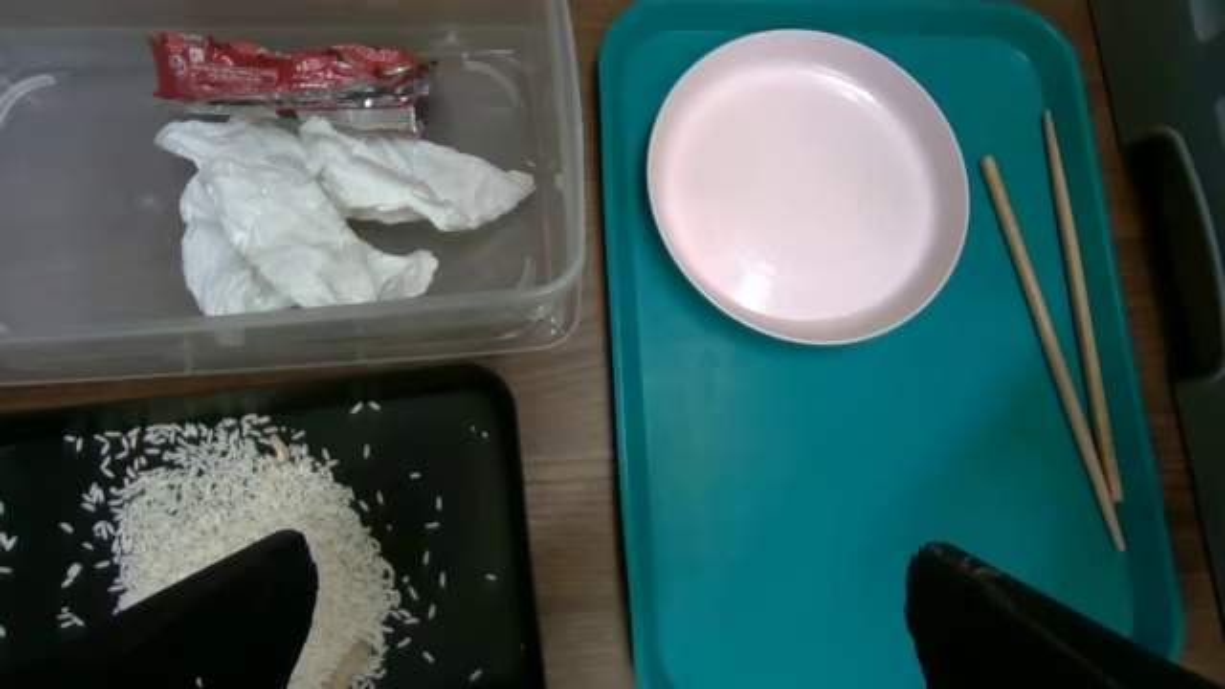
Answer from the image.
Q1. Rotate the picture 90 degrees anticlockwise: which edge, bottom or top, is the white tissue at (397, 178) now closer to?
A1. bottom

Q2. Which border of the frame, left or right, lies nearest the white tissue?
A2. left

